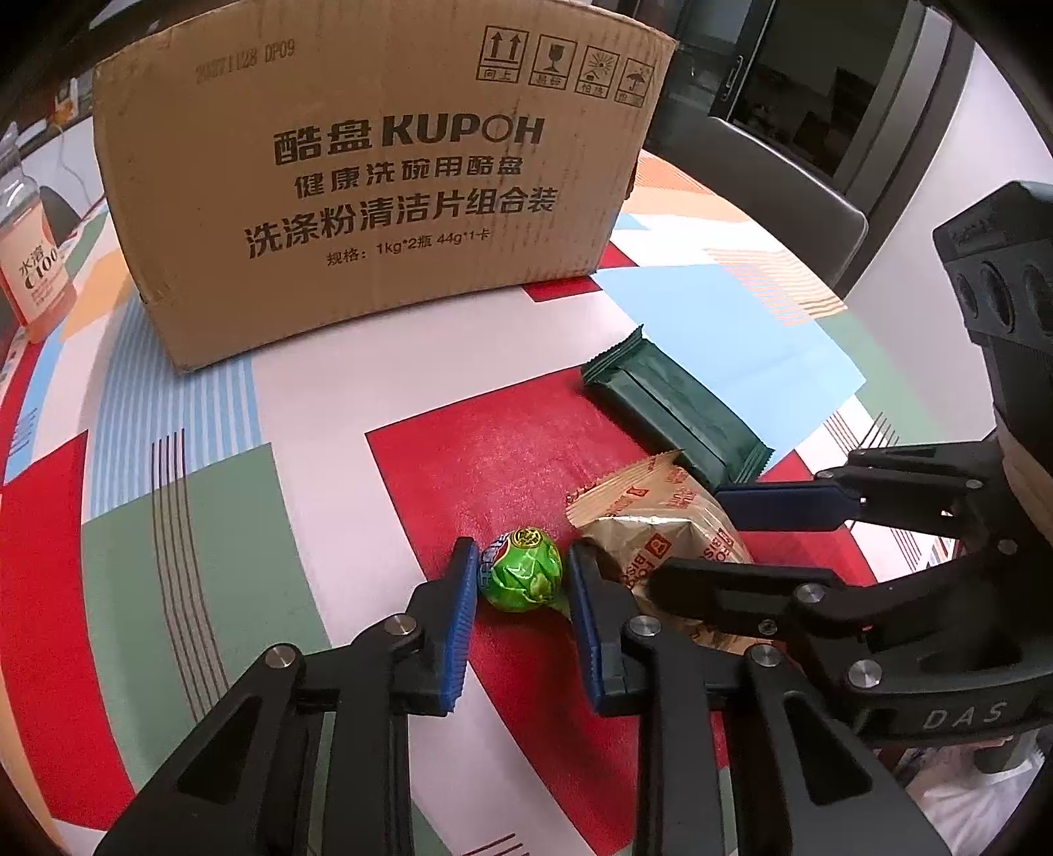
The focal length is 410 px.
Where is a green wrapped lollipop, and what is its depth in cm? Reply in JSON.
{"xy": [522, 571], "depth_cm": 10.8}
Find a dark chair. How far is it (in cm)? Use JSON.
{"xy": [777, 172], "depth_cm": 44.1}
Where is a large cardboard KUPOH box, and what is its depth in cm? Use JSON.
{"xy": [382, 178], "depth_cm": 11.8}
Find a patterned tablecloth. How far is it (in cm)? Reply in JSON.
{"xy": [297, 409], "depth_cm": 14.5}
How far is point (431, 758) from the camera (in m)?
0.091
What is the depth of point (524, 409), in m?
0.165
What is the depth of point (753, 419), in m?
0.190
